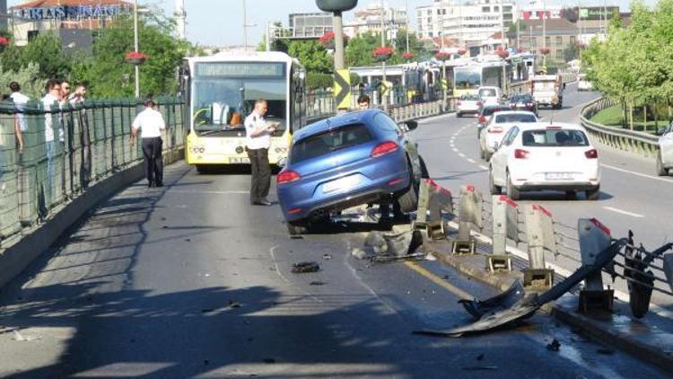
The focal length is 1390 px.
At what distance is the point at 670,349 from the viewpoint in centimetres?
909

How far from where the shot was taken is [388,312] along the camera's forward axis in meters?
12.0

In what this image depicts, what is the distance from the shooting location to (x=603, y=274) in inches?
571

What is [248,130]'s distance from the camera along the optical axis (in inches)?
948

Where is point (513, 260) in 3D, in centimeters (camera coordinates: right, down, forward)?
(190, 76, 1488)

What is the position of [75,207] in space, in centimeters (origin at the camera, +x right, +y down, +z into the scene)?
(-419, 28, 2230)

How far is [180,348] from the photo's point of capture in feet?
33.7

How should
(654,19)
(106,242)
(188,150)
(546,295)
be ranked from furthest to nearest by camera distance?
(654,19)
(188,150)
(106,242)
(546,295)

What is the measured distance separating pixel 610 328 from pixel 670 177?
2382cm

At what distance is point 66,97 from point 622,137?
28.8m

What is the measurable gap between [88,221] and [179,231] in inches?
96.3

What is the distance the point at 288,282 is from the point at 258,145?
32.1 feet

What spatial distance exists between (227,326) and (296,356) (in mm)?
1715

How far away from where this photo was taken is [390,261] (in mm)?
16109

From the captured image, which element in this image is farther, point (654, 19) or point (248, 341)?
point (654, 19)

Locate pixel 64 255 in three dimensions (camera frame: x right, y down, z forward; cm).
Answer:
(-342, 83, 1742)

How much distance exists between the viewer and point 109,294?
13.6 m

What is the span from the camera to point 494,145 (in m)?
39.6

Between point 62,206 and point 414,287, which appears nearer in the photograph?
point 414,287

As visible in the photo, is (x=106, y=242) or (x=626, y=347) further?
(x=106, y=242)

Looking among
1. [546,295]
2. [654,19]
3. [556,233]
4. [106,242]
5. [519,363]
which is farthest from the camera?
[654,19]

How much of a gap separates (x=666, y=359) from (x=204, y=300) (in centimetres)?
537

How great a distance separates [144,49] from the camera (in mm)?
72688
